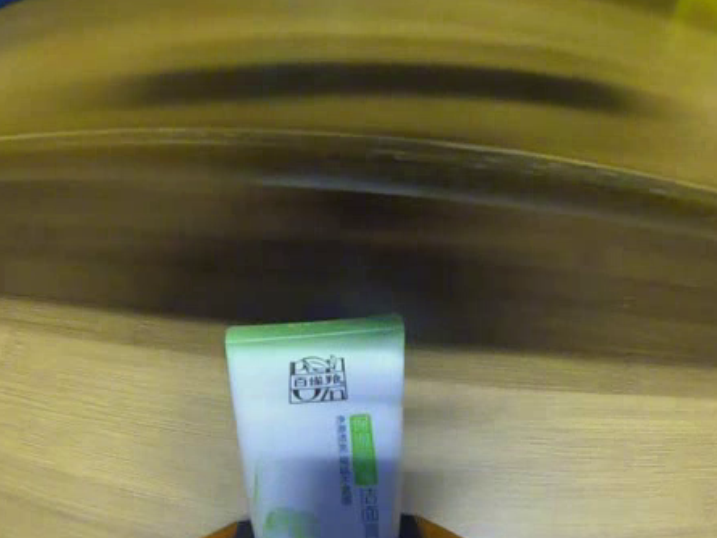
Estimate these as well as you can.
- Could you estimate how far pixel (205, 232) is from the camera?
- Maybe 250 millimeters.
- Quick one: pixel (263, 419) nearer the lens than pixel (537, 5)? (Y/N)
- Y
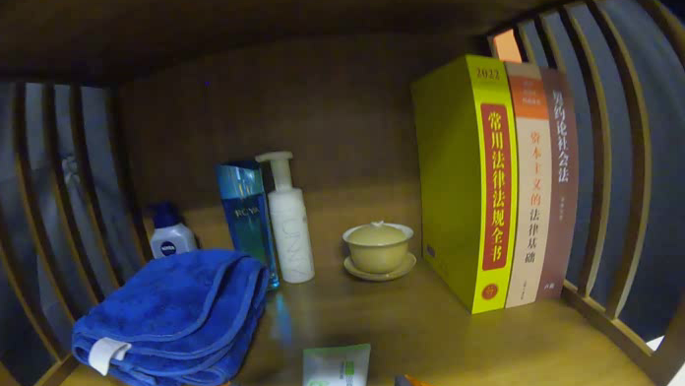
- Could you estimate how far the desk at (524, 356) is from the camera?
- Maybe 221 millimeters.
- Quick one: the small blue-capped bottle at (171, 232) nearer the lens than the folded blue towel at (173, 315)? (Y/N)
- N
